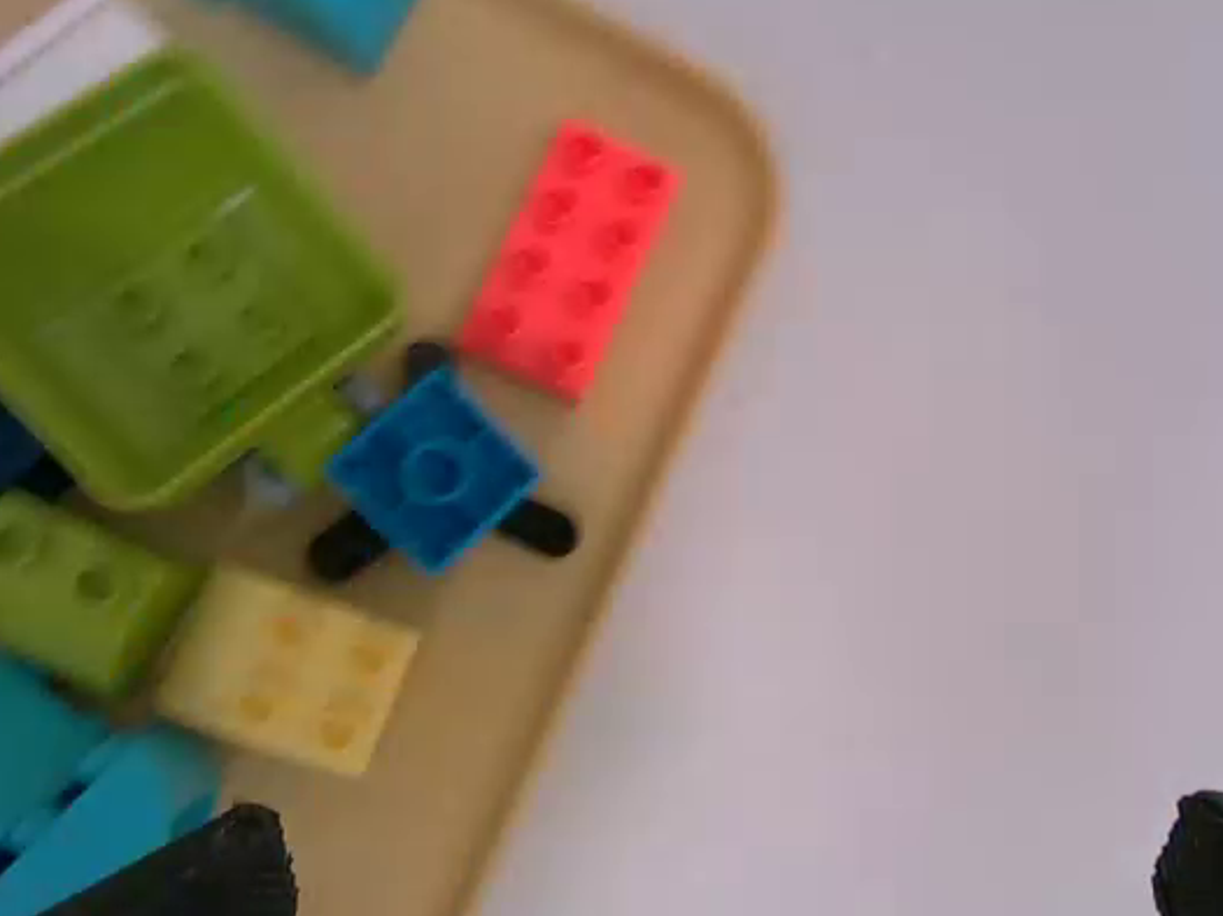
Shove the pale yellow brick at x=287, y=670 away from the red brick at x=571, y=262: does it go left or right in this picture?
=> left
If the red brick at x=571, y=262 were mistakenly moved to exactly where the pale yellow brick at x=287, y=670 is, would it shift to the left or right?
=> left
